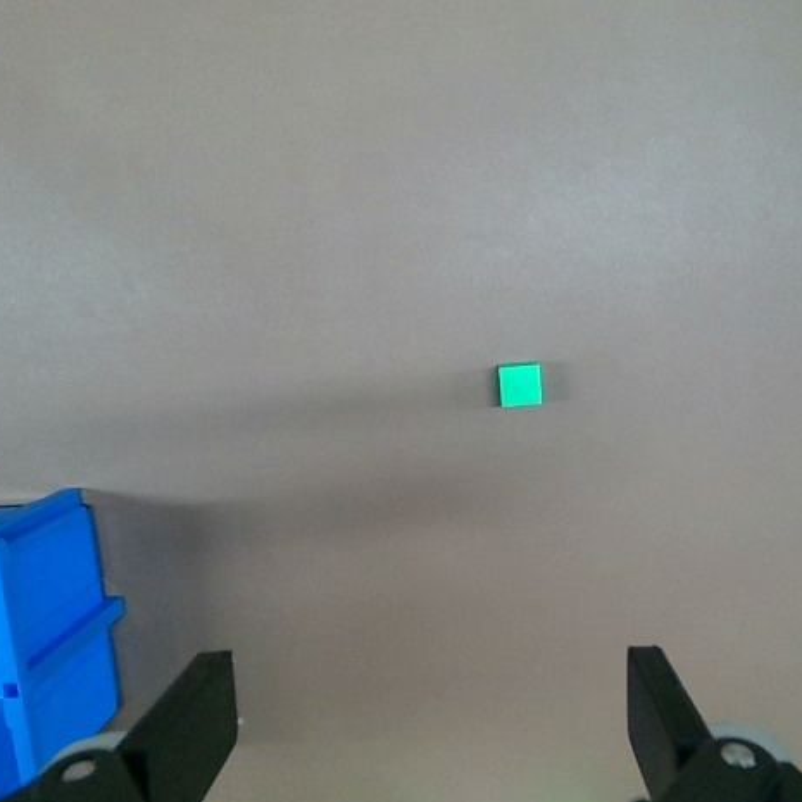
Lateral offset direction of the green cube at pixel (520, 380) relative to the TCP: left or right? Right.
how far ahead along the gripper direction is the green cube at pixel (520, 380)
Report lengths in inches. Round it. 17 inches.
